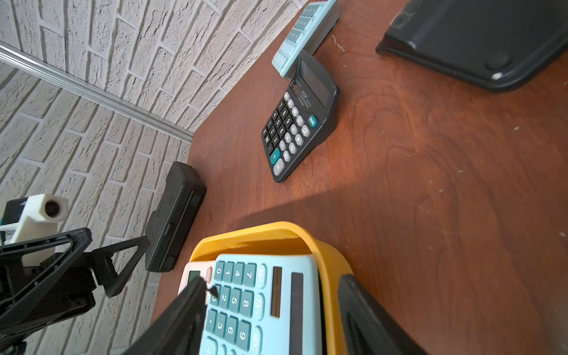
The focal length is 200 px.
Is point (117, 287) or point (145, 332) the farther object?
point (117, 287)

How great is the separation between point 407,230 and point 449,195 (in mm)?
37

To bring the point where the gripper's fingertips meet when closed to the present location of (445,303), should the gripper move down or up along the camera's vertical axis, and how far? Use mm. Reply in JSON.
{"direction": "down", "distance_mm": 28}

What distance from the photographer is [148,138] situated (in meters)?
0.747

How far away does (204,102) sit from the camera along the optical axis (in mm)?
698

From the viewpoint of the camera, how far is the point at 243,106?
0.492m

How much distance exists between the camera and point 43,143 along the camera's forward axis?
0.548 m

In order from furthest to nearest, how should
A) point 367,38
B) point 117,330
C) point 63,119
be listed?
point 63,119, point 117,330, point 367,38

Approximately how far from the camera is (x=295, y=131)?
268 millimetres

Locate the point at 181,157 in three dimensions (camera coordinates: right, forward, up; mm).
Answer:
(-375, 809, 63)

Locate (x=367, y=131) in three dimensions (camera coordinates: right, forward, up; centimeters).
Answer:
(10.0, 21.3, 4.3)

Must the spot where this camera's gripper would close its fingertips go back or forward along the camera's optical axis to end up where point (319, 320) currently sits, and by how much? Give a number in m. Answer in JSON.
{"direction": "forward", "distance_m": 0.024}

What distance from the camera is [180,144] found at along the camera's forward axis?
825mm

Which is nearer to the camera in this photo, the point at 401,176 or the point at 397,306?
the point at 397,306

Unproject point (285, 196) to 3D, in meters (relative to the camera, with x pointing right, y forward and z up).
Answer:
(0.015, 0.277, -0.029)

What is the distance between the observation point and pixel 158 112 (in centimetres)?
75.2

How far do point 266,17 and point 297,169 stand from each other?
0.388 m

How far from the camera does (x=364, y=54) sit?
250 mm

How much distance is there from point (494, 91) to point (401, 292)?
0.468 ft

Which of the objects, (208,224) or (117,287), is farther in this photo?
(208,224)

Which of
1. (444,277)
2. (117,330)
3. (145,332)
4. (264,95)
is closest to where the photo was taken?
(145,332)

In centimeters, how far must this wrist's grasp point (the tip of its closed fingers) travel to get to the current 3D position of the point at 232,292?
10.3

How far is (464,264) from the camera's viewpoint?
130 mm

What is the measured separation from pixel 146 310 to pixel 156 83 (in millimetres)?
651

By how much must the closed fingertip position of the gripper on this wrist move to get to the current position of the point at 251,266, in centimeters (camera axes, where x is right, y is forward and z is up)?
(-2.0, 7.6, -2.3)

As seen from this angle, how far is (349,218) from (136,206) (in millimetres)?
698

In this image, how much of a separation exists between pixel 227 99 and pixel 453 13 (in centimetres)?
53.2
